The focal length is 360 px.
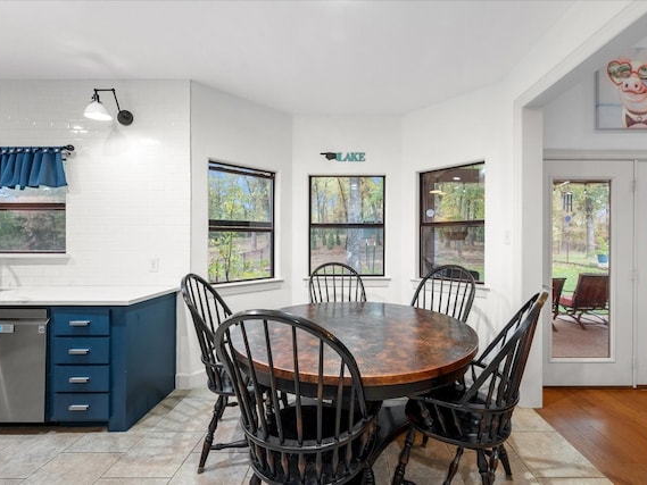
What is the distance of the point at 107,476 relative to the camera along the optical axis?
1.91 metres

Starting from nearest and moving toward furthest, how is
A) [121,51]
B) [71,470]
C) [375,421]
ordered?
1. [375,421]
2. [71,470]
3. [121,51]

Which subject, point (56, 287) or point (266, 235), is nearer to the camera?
point (56, 287)

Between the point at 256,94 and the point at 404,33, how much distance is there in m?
1.53

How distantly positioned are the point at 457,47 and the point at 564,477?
8.89 feet

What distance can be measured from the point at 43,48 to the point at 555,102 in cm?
395

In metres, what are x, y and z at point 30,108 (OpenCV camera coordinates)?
(-2.50, -1.14, 3.07)

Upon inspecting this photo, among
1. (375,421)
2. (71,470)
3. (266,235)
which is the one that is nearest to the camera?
(375,421)

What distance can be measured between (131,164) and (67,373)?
5.51 feet

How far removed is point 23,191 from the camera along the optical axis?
3116mm

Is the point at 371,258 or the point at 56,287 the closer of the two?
the point at 56,287

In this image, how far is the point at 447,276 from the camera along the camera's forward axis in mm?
3421

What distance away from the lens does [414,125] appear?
3.67 meters

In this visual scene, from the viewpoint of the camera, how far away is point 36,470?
1964 mm

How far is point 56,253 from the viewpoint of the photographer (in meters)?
3.05

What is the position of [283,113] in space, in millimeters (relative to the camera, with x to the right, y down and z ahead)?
(-415, -1354, 3733)

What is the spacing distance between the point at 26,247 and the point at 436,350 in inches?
135

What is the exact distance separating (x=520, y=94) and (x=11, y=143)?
4145 mm

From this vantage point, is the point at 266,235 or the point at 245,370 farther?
the point at 266,235

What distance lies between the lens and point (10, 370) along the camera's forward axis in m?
2.33

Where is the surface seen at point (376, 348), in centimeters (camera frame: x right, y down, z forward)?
(24, 48, 161)

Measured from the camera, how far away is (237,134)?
11.1 feet

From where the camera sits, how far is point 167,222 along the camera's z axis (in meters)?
3.05
